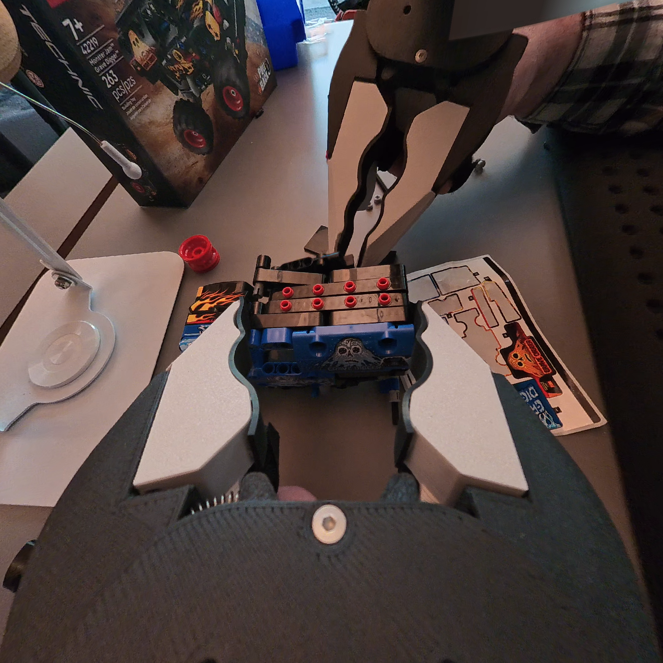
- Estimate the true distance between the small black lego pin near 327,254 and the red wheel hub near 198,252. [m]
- about 0.172 metres
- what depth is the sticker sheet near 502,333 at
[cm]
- about 20.5 centimetres
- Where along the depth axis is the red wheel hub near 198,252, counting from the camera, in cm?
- about 27.0 centimetres
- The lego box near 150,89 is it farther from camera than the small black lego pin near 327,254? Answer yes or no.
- yes
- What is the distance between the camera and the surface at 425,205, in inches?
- about 6.2 inches
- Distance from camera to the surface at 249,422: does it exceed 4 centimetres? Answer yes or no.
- yes
